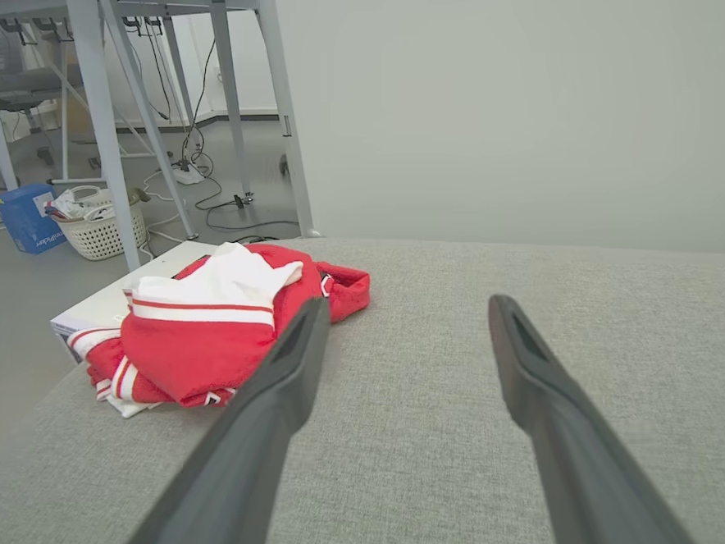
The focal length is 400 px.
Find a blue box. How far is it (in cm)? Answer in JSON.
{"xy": [34, 230], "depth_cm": 125.0}
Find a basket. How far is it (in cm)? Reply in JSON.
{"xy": [92, 232], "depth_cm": 117.5}
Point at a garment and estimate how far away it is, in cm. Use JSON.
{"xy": [205, 322], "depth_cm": 27.3}
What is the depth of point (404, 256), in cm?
42.9
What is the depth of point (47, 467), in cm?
24.0
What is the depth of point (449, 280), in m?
0.378
